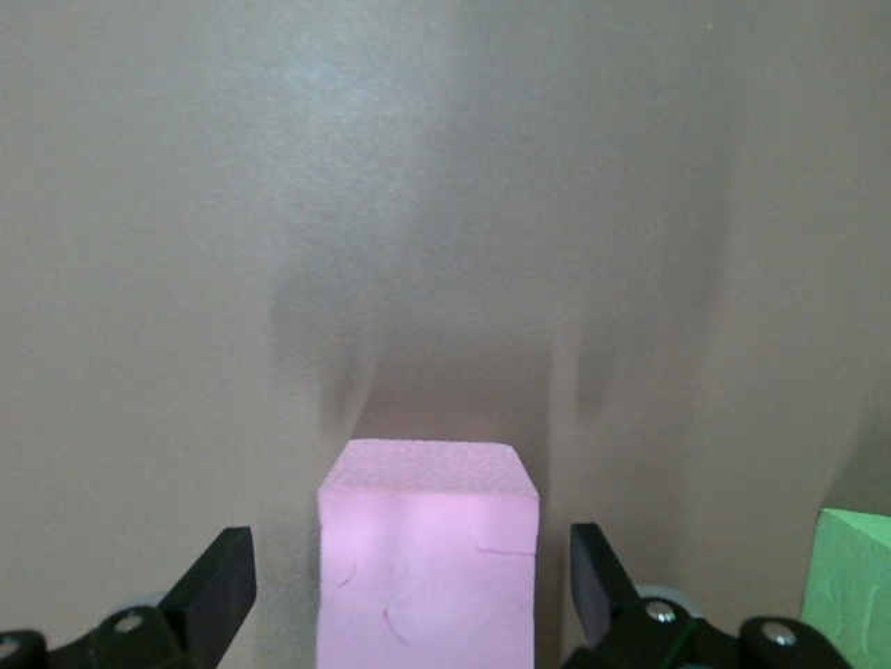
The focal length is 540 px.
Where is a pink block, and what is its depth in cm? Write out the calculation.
Location: (432, 521)
Opposite edges: (321, 554), (533, 556)
Size in pixels = √((533 - 321)² + (556 - 554)²) = 212 px
Actual size ≈ 5.6 cm
Depth = focal length × actual size / size in pixels = 540 × 5.6 / 212 = 14.3 cm
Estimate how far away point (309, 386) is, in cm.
19.8
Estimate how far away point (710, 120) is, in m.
0.197
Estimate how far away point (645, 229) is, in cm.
19.9
